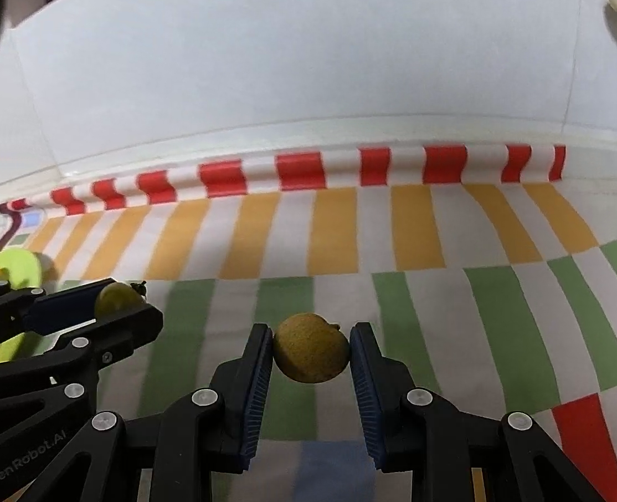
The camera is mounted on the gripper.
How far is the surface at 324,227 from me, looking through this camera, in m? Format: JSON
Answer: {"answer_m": 0.277}
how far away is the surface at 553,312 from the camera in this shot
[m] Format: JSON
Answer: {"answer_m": 0.186}
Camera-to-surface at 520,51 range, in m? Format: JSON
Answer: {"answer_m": 0.231}
